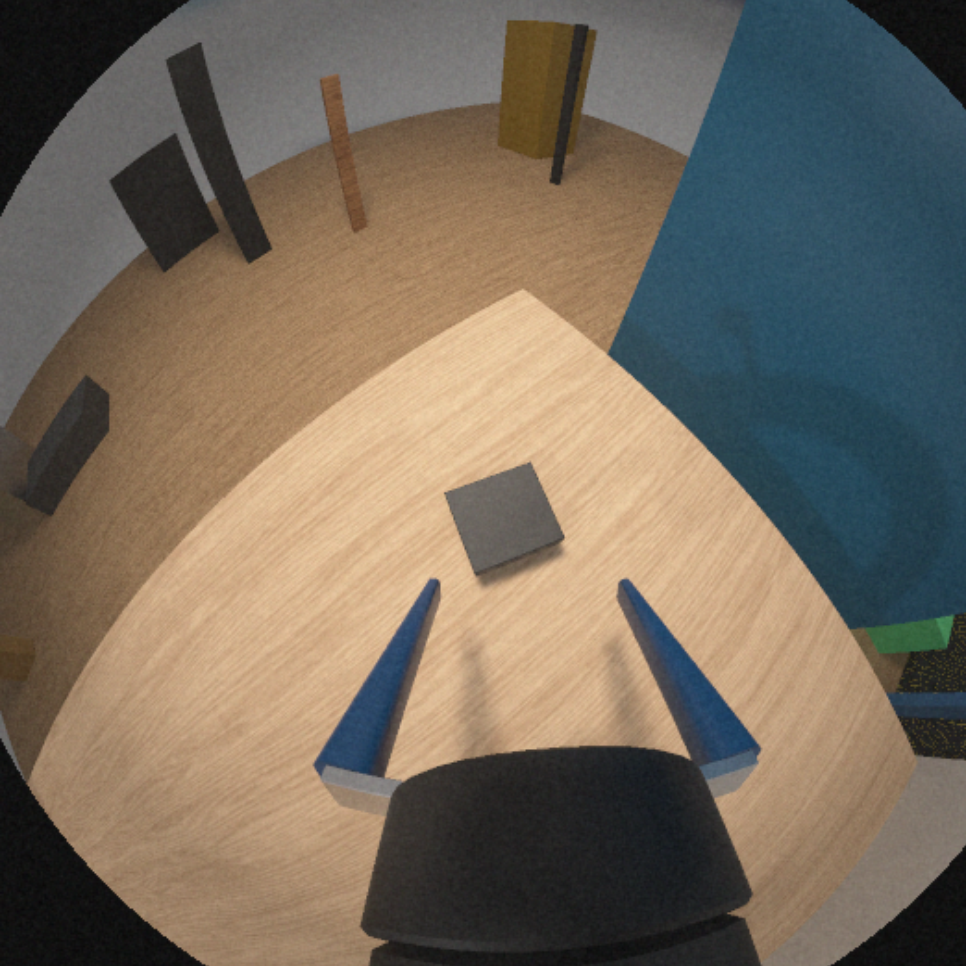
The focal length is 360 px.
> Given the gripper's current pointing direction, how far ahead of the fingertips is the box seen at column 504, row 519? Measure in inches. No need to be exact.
about 3 in
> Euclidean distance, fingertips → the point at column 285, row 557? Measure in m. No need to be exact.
about 0.20 m
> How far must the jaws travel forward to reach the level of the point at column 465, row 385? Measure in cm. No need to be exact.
about 16 cm
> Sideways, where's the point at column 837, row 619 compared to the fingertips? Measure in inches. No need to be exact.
13 in to the right
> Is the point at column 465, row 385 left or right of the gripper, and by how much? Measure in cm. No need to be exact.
5 cm to the left
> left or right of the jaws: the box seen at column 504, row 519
left
